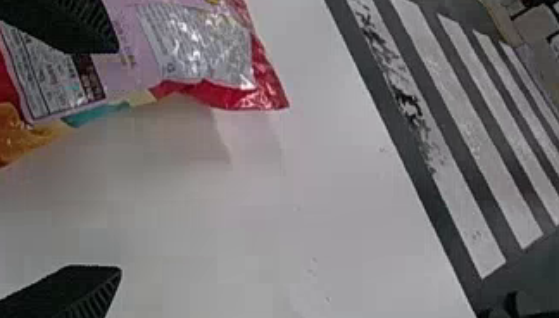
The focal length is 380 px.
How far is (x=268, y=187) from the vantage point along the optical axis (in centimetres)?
33.9

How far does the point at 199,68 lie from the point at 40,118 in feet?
0.32

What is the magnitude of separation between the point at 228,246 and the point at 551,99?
664.2 cm

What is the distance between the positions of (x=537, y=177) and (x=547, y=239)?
760 mm

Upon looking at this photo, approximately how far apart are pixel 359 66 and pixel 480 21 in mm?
3615

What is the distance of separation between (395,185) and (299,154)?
15.6cm

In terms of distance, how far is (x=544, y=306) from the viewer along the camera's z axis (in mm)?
2419

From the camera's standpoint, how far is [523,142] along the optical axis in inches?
147.18

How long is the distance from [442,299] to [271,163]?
0.26 meters

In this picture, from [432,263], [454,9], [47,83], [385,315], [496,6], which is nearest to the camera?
[47,83]

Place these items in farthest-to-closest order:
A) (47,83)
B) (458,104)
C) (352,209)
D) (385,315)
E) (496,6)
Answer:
(496,6) → (458,104) → (352,209) → (385,315) → (47,83)

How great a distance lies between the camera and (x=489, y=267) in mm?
2197

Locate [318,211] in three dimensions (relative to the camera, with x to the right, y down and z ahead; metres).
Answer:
(0.037, 0.051, 0.367)

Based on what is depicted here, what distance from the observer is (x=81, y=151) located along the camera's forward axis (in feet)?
0.81

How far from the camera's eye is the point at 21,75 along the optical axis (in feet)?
0.63

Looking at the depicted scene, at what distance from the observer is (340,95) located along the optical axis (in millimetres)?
487

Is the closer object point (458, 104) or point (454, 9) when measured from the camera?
point (458, 104)

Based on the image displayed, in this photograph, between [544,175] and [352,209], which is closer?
[352,209]

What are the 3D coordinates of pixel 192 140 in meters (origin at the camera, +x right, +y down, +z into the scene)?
(-0.073, -0.015, 0.310)

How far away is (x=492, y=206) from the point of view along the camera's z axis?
2590mm

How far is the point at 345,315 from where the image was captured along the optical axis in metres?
0.33

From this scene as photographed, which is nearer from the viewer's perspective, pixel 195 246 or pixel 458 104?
pixel 195 246

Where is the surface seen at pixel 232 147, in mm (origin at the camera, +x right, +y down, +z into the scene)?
(-43, -10, 333)
